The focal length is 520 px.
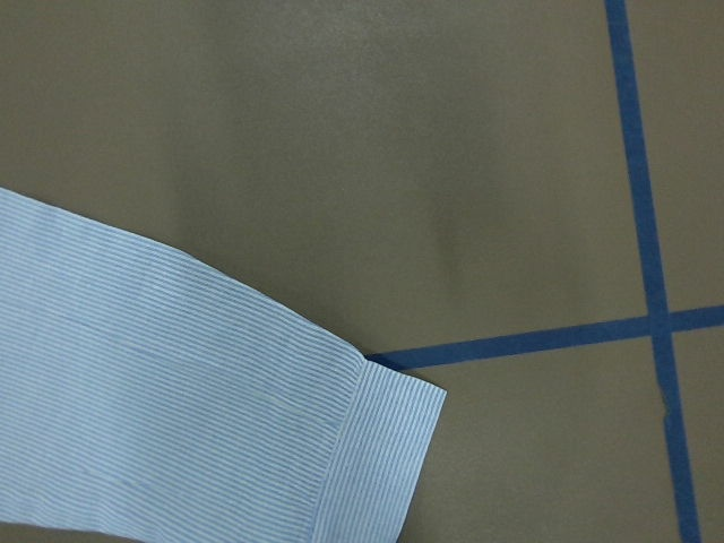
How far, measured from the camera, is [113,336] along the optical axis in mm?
265

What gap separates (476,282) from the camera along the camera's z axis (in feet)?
0.857

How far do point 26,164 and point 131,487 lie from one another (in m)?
0.173

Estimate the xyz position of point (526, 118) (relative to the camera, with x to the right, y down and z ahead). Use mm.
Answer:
(81, -75, 260)

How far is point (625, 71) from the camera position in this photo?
0.847 ft

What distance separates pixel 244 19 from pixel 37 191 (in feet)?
0.450

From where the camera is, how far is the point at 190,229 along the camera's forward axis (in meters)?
0.265

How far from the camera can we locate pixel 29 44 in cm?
26.6

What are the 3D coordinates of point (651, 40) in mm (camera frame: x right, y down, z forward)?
(142, -114, 258)

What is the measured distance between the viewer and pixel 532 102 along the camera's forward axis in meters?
0.260

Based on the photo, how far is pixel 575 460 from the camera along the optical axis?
261 millimetres

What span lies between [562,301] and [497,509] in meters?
0.110

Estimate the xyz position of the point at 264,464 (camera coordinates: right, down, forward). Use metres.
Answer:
(-0.049, 0.097, 0.260)

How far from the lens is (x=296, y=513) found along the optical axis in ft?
0.847

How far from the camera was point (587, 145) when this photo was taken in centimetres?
25.9

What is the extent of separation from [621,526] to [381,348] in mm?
149

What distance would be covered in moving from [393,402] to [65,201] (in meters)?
0.195

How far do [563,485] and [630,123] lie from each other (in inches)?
7.21
